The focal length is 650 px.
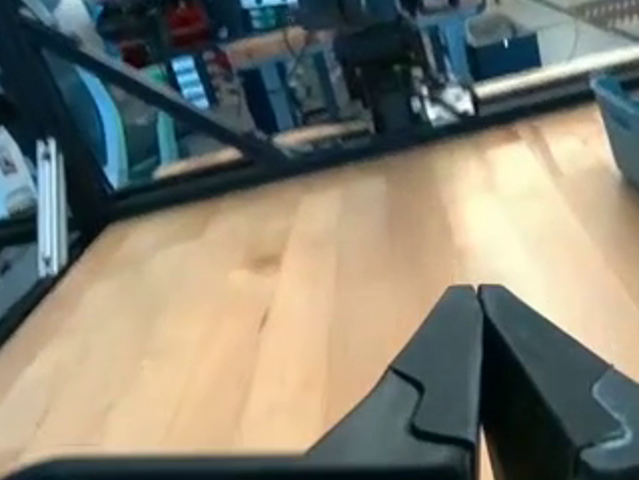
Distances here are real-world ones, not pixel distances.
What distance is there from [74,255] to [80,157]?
4.52 inches

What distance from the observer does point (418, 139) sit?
2.330 ft

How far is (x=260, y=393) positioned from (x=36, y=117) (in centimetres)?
48.7

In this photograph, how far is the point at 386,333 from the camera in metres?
0.406

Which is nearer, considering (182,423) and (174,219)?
(182,423)

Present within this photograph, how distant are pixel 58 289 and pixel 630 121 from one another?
0.526m

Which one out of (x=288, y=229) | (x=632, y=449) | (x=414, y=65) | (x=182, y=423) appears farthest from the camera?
(x=414, y=65)

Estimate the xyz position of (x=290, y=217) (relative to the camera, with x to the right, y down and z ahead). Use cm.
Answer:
(-2.5, -2.3, 63.3)

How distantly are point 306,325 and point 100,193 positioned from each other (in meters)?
0.431

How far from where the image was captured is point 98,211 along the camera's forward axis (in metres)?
0.789

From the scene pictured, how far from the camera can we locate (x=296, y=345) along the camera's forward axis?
42.5 centimetres

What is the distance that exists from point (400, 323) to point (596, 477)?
358 mm

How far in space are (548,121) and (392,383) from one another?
2.149 feet

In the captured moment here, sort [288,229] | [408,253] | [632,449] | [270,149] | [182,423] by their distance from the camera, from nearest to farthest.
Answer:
[632,449]
[182,423]
[408,253]
[288,229]
[270,149]

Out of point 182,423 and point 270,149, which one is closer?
point 182,423

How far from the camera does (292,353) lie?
1.377 feet

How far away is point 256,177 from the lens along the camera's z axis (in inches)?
29.75

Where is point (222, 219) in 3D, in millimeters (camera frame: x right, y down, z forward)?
(-96, -22, 686)

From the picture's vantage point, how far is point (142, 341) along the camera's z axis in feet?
1.636

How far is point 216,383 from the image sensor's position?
0.418 m

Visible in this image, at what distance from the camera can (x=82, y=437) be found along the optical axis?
16.25 inches

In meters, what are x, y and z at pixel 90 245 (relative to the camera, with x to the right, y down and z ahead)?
(-0.245, 0.004, 0.751)
